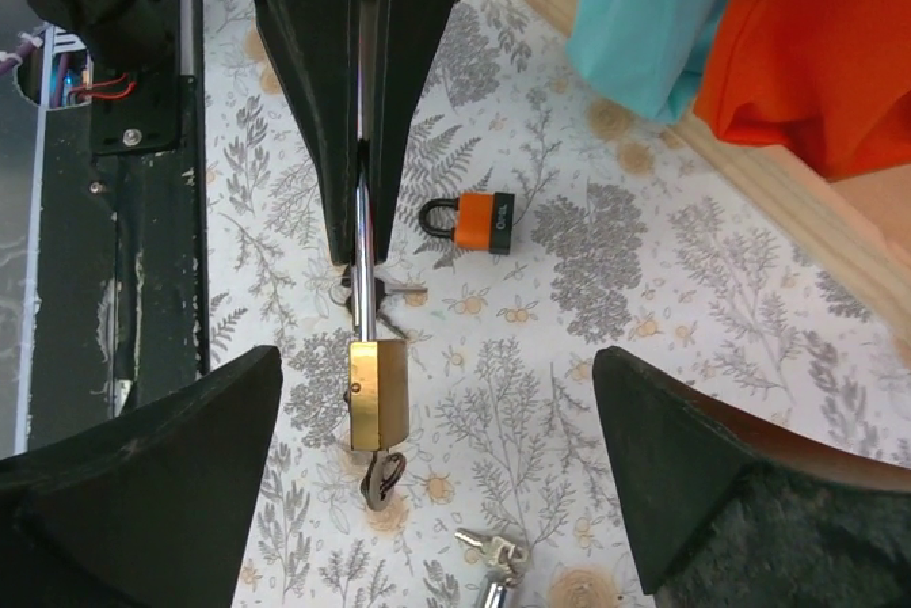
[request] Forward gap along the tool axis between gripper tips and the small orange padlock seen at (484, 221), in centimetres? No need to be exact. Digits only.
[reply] 24
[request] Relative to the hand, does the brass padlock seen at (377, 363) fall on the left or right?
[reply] left
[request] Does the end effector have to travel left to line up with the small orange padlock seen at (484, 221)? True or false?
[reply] false
